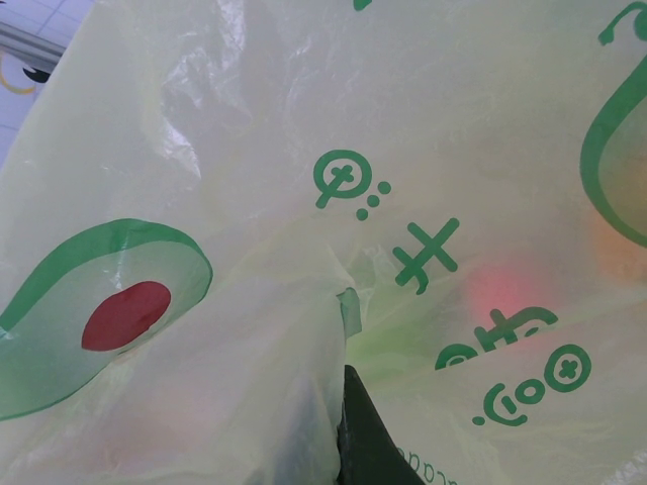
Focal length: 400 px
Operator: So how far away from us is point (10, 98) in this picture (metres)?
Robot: 0.687 metres, roughly.
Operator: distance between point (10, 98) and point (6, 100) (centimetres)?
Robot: Around 0.7 centimetres.
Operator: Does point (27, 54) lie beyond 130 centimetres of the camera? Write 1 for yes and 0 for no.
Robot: 0
